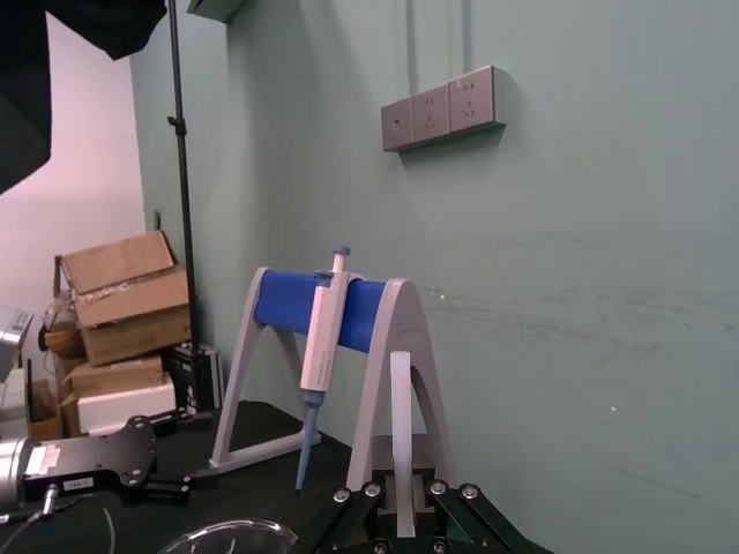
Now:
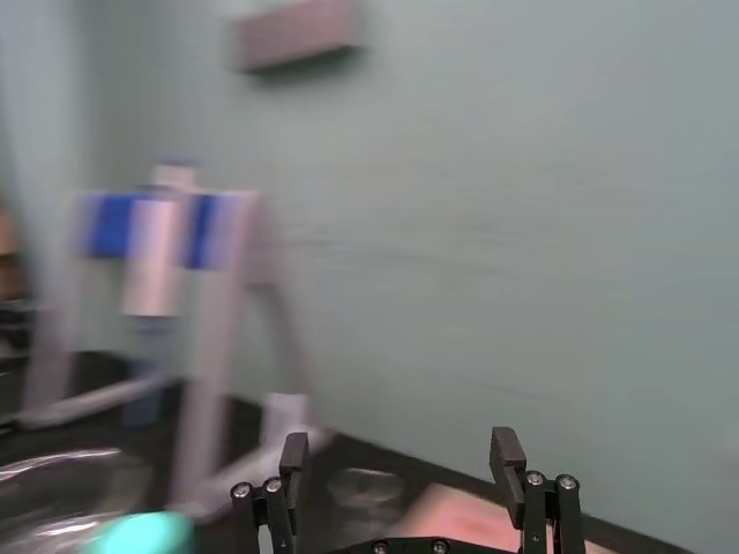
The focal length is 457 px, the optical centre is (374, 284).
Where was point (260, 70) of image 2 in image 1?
[406, 149]
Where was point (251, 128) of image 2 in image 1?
[396, 201]
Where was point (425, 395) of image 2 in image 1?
[571, 479]
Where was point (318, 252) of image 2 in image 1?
[457, 319]
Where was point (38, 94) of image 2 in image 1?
[222, 173]
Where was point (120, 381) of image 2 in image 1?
[275, 434]
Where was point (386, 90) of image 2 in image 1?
[530, 164]
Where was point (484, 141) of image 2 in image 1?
[640, 214]
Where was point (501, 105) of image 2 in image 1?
[661, 177]
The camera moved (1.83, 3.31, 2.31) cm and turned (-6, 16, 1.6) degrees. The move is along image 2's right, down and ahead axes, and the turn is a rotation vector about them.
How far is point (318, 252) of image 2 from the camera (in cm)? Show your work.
Match in image 1: (457, 319)
Lens distortion: small
With the camera's turn undone = (457, 319) rotated by (6, -16, -1.6) degrees = (328, 270)
Parallax in y = 270 - 252 = 18 px
Pixels from centre = 270 - 284 = -14 px
Depth = (focal length * move down - pixels from centre * move ahead) / parallax = (457 * 3.31 - (-14) * 2.31) / 18 = (1512.67 - (-32.34)) / 18 = 1545.01 / 18 = 85.8 cm
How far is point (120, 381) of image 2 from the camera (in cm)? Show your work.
Match in image 1: (275, 434)
Lens distortion: small
With the camera's turn undone = (275, 434) rotated by (6, -16, -1.6) degrees = (138, 400)
Parallax in y = 400 - 381 = 19 px
Pixels from centre = 400 - 284 = 116 px
Depth = (focal length * move down - pixels from centre * move ahead) / parallax = (457 * 3.31 - 116 * 2.31) / 19 = (1512.67 - 267.96) / 19 = 1244.71 / 19 = 65.5 cm
